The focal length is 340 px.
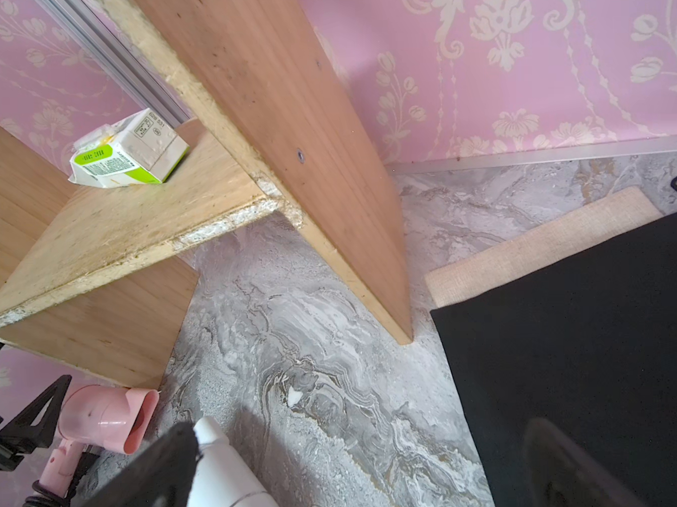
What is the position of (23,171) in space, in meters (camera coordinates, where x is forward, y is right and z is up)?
(0.421, -0.374, 0.091)

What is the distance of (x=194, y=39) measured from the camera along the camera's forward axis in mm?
162

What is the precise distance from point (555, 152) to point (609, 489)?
1.322ft

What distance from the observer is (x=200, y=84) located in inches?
6.21

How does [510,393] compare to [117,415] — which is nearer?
[510,393]

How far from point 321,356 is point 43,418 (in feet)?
1.06

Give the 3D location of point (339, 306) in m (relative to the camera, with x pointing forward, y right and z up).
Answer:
(0.417, 0.002, -0.060)

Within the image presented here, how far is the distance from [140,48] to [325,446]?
1.056ft

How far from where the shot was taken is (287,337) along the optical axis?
1.418 ft

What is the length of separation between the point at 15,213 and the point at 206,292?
25.4 cm

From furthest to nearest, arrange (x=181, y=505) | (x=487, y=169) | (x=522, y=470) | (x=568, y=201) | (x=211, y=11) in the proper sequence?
1. (x=487, y=169)
2. (x=568, y=201)
3. (x=522, y=470)
4. (x=211, y=11)
5. (x=181, y=505)

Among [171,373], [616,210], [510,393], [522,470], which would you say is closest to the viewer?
[522,470]

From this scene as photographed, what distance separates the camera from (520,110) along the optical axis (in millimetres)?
381

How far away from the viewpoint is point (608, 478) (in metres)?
0.07

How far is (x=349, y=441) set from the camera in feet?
1.05

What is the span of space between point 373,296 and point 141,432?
369mm

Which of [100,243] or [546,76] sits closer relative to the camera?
[100,243]

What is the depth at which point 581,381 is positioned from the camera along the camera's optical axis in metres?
0.24

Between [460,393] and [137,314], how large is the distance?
17.88 inches

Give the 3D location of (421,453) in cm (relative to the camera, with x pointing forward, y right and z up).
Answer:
(28.3, 7.1, -15.7)

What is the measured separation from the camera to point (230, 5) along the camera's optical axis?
200 millimetres

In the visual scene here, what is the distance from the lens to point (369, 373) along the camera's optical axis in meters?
0.35

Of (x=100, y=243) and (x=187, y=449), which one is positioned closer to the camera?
(x=187, y=449)
